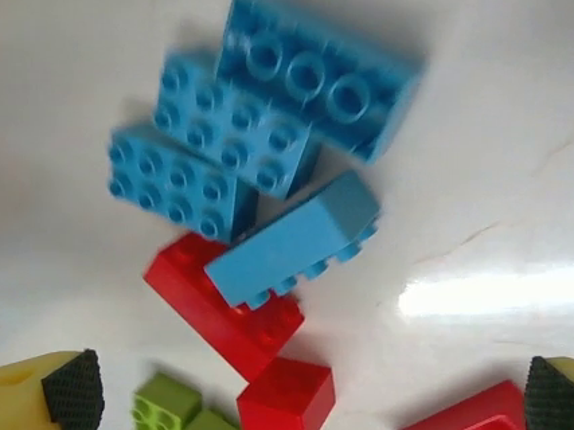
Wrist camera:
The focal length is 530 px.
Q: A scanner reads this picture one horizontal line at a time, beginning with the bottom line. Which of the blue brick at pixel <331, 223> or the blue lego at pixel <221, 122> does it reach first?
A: the blue brick
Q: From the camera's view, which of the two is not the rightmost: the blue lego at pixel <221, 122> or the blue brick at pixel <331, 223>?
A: the blue lego
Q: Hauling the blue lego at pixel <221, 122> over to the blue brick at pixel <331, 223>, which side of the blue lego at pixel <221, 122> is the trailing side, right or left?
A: left
